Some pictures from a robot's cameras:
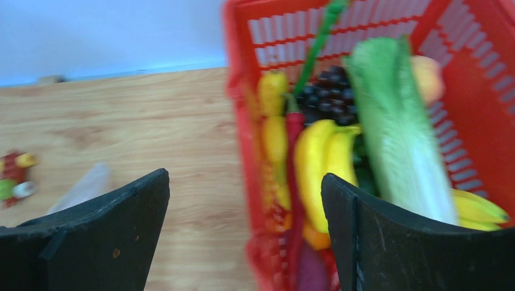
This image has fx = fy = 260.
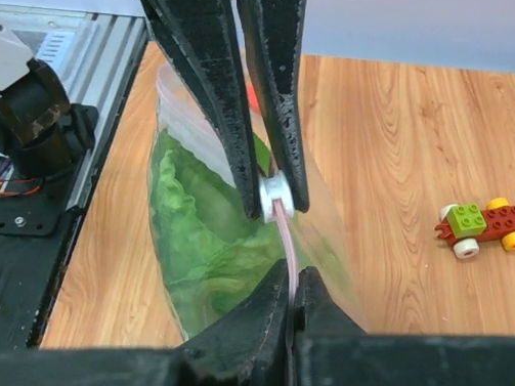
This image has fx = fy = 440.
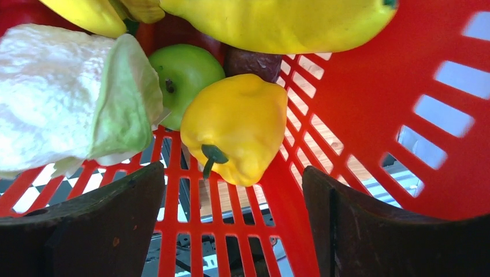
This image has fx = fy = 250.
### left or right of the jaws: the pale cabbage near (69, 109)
That's left.

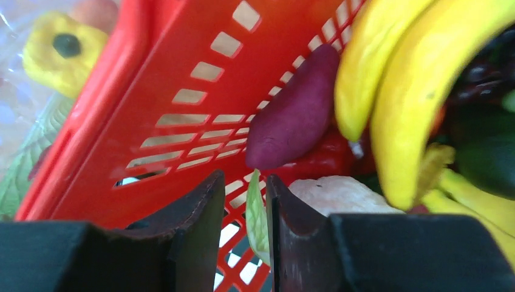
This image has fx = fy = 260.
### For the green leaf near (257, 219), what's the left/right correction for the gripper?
About 0.8cm to the right, I think.

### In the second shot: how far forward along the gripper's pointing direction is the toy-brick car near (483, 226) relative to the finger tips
About 22.9cm along the axis.

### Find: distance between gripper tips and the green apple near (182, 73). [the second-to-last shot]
Something like 9.3cm.

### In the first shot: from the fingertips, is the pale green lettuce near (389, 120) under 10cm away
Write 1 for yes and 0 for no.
0

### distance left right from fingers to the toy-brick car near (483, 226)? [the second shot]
About 19.6cm to the right.

